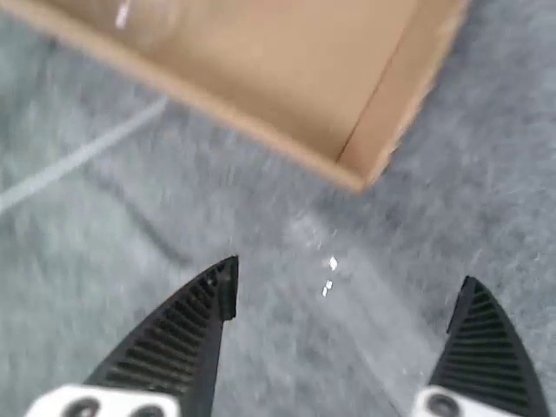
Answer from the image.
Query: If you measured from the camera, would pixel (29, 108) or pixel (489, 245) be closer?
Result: Pixel (29, 108).
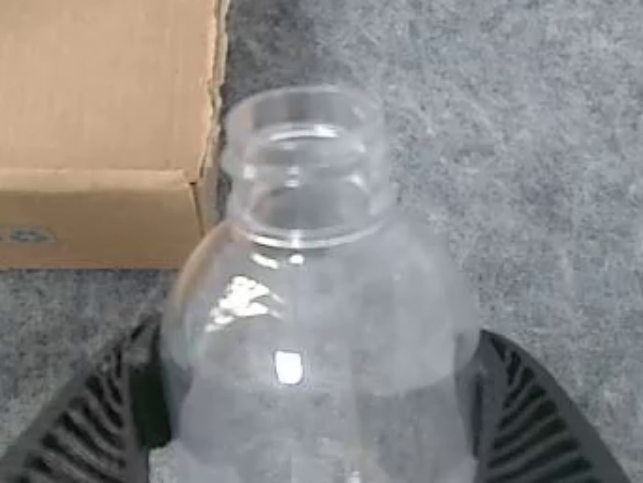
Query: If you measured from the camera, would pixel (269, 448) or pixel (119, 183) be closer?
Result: Pixel (269, 448).
